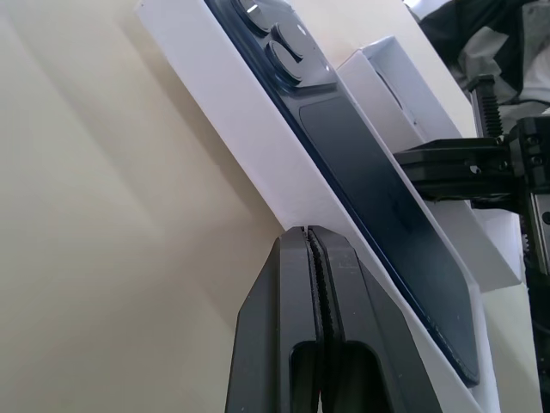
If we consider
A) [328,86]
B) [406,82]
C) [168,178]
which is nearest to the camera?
[168,178]

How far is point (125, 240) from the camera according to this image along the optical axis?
0.092 metres

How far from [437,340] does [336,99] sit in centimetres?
9.7

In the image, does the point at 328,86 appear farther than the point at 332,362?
Yes

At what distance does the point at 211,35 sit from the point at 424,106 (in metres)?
0.212

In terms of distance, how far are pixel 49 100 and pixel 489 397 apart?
164 millimetres

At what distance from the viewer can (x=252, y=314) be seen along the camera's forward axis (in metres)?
0.064

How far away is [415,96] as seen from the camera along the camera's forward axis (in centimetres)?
26.5

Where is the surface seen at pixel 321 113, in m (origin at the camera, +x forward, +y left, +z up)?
(0.121, -0.017, 0.034)

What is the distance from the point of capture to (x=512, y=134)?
17.5cm

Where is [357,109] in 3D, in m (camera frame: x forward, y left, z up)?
(0.160, -0.039, 0.047)

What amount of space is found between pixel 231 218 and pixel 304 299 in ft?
0.188

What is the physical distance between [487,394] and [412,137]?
14.4 centimetres

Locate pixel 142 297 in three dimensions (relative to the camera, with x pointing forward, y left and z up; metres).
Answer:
(0.088, 0.034, -0.023)

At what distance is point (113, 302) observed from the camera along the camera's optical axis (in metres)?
0.084

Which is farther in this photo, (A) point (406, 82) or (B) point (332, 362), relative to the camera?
(A) point (406, 82)

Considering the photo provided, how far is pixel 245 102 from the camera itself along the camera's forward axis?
101 millimetres

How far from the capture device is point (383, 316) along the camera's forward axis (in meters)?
0.063

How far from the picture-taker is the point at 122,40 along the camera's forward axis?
0.402 ft

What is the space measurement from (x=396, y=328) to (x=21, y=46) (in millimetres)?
124

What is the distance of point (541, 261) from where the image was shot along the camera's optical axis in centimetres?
14.9

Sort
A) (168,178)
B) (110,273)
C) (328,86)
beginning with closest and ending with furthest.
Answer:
(110,273)
(168,178)
(328,86)

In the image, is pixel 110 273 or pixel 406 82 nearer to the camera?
pixel 110 273
